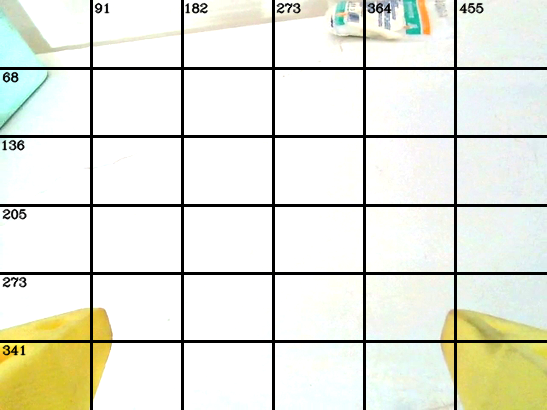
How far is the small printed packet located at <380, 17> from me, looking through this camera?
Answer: Approx. 33.5 cm
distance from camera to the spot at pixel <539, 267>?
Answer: Approx. 16.2 cm
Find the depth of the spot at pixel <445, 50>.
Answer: Approx. 28.7 cm
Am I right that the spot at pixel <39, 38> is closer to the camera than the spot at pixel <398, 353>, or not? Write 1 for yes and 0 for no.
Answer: 0
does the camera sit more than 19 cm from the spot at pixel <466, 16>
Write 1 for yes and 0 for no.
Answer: 1
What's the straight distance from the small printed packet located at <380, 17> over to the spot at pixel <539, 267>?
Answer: Approx. 28.0 cm
